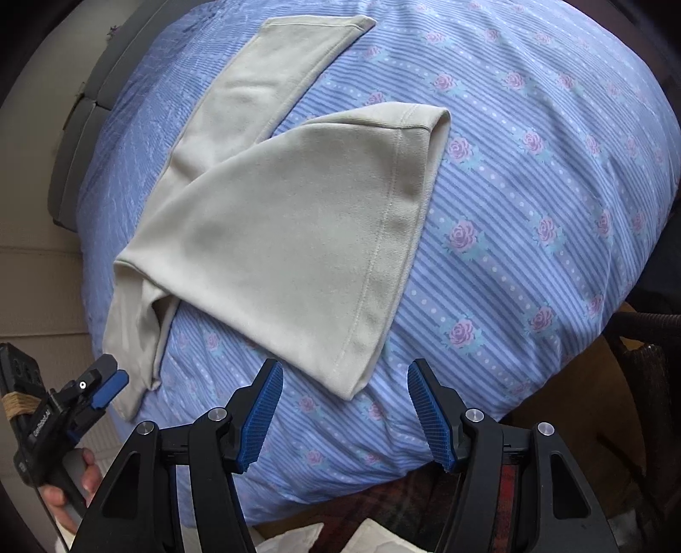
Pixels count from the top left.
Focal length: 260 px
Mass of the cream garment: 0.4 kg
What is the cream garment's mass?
0.4 kg
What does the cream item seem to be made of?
Soft fabric
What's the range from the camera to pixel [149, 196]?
35.1cm.
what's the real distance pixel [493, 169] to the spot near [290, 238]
16.6cm.
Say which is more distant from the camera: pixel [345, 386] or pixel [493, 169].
Pixel [345, 386].
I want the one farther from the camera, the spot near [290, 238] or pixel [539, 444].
The spot near [290, 238].
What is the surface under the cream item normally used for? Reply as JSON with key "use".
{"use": "sleeping or resting on"}
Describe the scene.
A cream-colored piece of clothing lies loosely folded on a bed with a blue striped, rose-patterned sheet. Black gripper jaws with blue pads reach in from the bottom of the view. At the lower left, a hand is near another black gripper device with blue on its tip.
